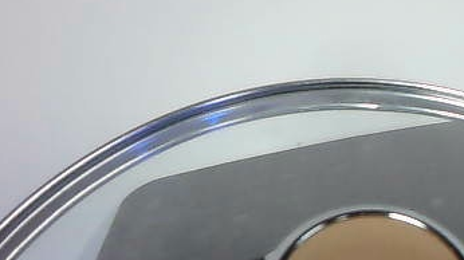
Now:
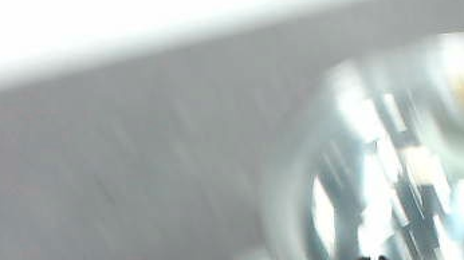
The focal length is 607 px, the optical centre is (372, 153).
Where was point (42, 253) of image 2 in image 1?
out of view
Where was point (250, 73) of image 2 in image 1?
out of view
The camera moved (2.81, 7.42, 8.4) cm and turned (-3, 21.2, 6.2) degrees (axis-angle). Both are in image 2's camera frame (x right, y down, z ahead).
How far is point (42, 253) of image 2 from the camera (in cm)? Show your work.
In image 1: out of view, so can't triangulate
Estimated depth: about 48.1 cm
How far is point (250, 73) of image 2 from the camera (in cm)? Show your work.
In image 1: out of view, so can't triangulate
Estimated depth: about 67.6 cm
